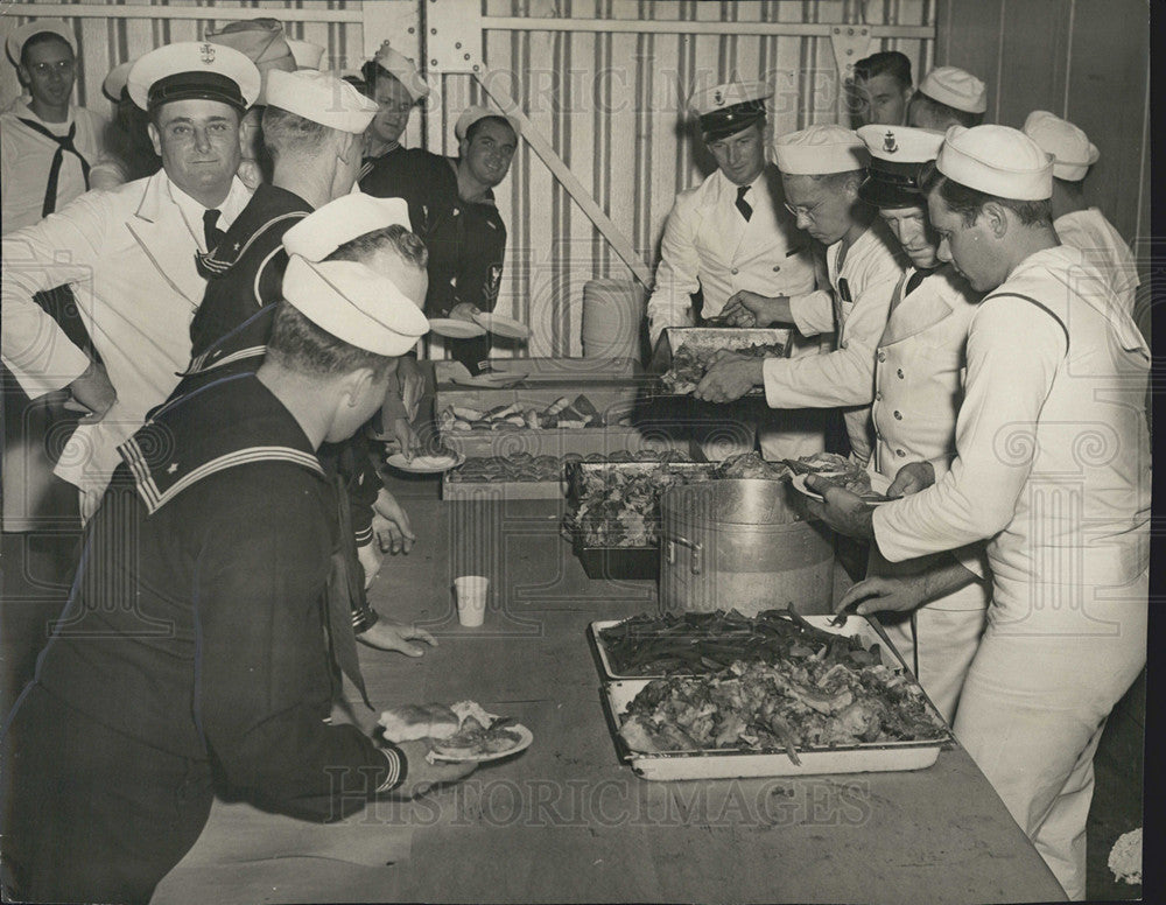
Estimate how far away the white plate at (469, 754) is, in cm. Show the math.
Edges: (430, 761), (530, 730)
Physical size ≈ 18.7 cm
Apparent size = √((530 - 430)² + (761 - 730)²) = 105 px
Focal length ≈ 1120 px
Depth = focal length × physical size / apparent size = 1120 × 18.7 / 105 = 199.5 cm
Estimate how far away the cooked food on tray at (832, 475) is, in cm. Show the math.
Edges: (788, 477), (887, 483)
Physical size ≈ 27.3 cm
Apparent size = √((887 - 788)² + (483 - 477)²) = 99 px
Depth = focal length × physical size / apparent size = 1120 × 27.3 / 99 = 308.8 cm
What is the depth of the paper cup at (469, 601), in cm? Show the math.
Edges: (472, 575), (472, 628)
Physical size ≈ 12.0 cm
Apparent size = 628 - 575 = 53 px
Depth = focal length × physical size / apparent size = 1120 × 12.0 / 53 = 253.6 cm
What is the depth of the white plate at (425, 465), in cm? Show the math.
Edges: (386, 462), (462, 463)
Physical size ≈ 23.2 cm
Apparent size = √((462 - 386)² + (463 - 462)²) = 76 px
Depth = focal length × physical size / apparent size = 1120 × 23.2 / 76 = 341.9 cm
